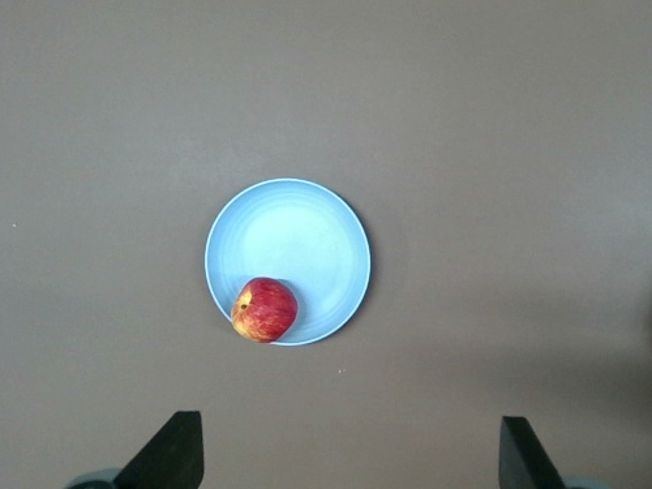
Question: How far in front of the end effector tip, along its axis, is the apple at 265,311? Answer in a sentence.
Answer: The gripper's remaining advance to be level with the apple at 265,311 is 40.1 centimeters.

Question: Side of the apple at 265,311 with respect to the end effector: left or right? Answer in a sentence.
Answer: The side of the gripper that the apple at 265,311 is on is the left.

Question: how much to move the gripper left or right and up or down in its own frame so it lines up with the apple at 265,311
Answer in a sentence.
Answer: The sideways and vertical offset from the gripper's axis to the apple at 265,311 is 12.3 centimeters left and 3.6 centimeters down.

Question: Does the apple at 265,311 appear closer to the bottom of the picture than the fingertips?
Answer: No.

